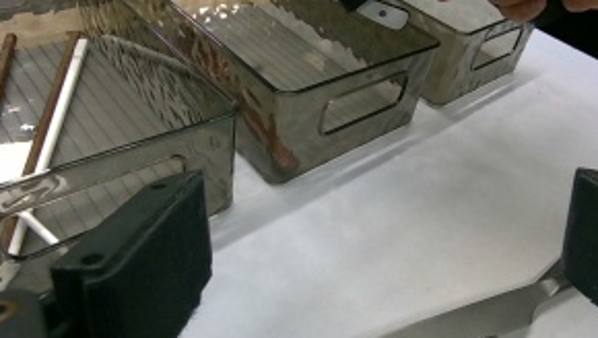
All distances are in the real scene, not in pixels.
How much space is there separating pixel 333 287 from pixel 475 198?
136 millimetres

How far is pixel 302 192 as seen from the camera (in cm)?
30.8

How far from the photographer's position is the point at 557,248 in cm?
29.1

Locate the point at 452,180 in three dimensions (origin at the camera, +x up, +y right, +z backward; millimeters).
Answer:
(-9, 118, -333)

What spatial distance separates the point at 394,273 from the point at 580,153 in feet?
0.780

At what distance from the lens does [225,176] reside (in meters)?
0.268

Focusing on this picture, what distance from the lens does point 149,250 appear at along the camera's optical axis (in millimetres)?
74

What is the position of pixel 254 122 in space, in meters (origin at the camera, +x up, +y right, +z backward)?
(0.030, -0.027, -0.293)

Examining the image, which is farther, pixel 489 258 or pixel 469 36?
pixel 469 36

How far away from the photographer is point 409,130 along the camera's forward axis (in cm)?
37.2

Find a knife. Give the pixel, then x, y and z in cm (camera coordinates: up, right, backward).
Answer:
(481, 316), at (-7.9, 9.8, -23.0)

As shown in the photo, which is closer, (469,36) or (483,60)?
(469,36)

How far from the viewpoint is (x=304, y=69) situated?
1.385ft

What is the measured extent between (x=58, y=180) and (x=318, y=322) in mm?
141

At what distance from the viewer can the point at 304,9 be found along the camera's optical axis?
0.457 meters

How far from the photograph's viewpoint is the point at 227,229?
0.916 ft

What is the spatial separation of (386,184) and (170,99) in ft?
0.529

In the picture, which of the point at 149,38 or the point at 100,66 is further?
the point at 100,66
